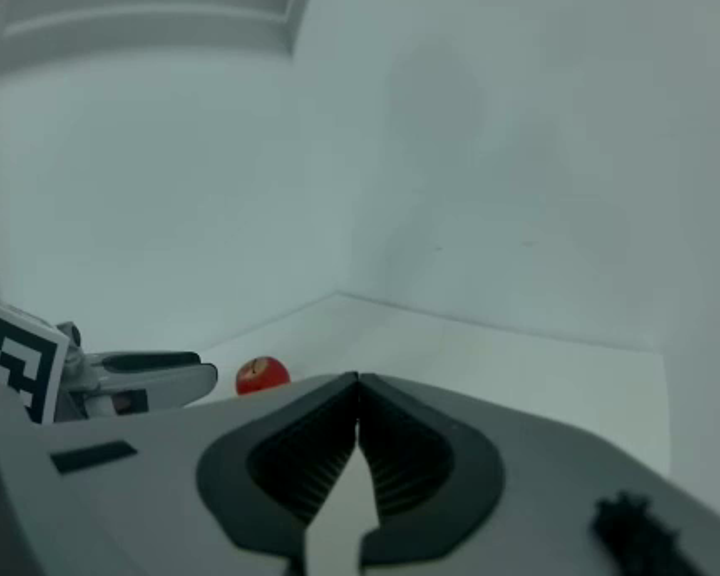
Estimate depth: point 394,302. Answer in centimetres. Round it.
64 cm
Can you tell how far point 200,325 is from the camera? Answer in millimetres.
608 mm
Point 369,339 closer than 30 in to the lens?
yep
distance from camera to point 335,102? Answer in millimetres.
552 mm
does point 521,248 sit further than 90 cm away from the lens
nope
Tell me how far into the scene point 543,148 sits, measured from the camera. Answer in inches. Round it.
11 in
